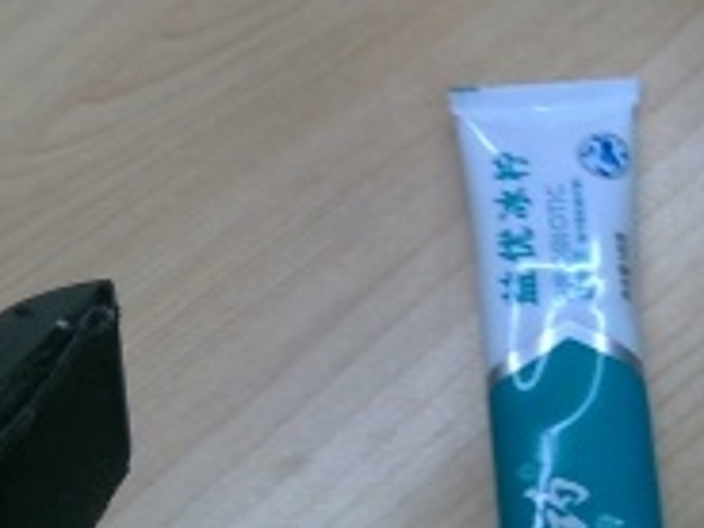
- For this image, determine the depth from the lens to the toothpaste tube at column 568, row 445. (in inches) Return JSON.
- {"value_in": 6.8}
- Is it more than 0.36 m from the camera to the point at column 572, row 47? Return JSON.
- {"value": false}
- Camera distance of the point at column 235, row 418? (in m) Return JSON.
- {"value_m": 0.214}
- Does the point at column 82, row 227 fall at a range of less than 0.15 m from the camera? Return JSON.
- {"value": false}
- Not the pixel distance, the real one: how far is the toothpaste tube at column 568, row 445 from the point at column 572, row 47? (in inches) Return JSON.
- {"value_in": 4.2}
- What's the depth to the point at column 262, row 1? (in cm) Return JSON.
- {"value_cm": 24.5}
